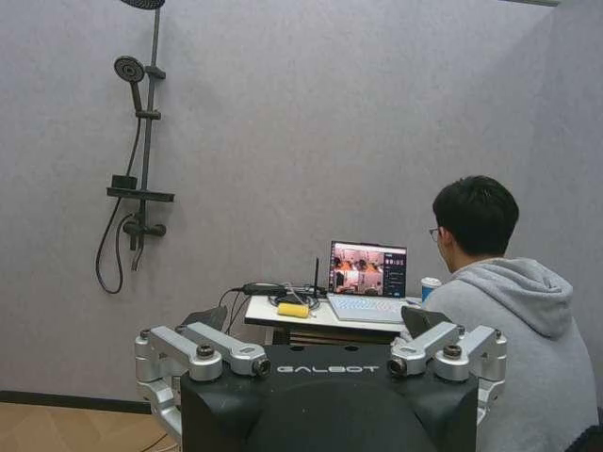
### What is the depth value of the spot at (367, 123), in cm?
roughly 171.7 cm

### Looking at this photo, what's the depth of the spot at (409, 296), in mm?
roughly 1789 mm

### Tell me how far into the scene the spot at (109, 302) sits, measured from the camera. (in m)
roughly 1.763 m

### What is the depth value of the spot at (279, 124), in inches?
roughly 67.2 in

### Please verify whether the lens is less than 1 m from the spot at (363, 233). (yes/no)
no

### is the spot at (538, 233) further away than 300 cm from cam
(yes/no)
no

